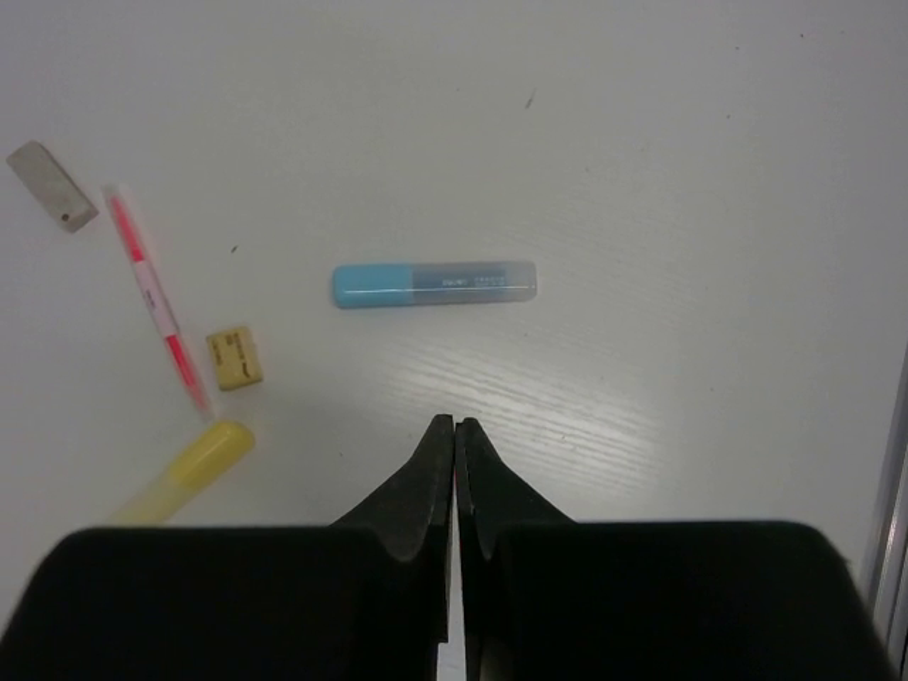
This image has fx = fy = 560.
Question: To get the yellow marker seen at (224, 443) closer to the gripper, should someone slide it right or left in the camera image?
Answer: right

Question: If someone meant to list the blue marker seen at (449, 283) and the yellow marker seen at (224, 443) from right to left but mistakenly went left to right, which would they name first, the blue marker seen at (449, 283) or the yellow marker seen at (224, 443)?
Answer: the yellow marker

